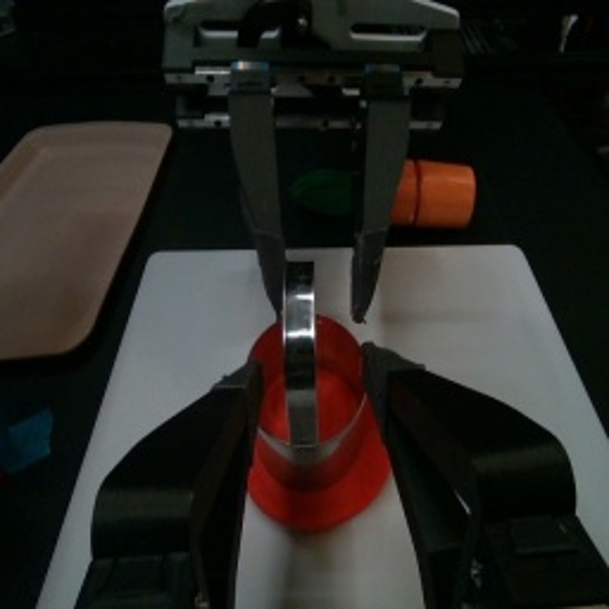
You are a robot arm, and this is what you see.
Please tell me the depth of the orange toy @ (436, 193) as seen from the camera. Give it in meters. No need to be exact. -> The distance between the lens and the orange toy @ (436, 193) is 0.25 meters.
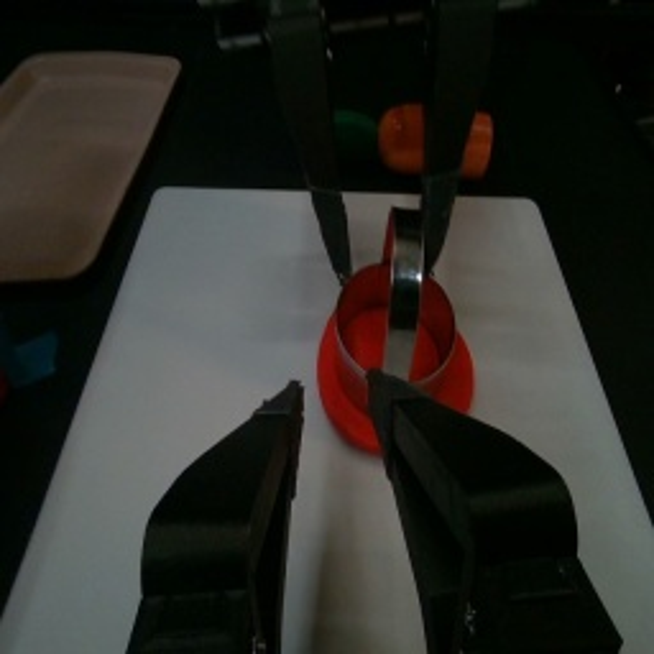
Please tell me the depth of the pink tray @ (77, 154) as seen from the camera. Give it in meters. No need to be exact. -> The distance between the lens and the pink tray @ (77, 154) is 0.31 meters.
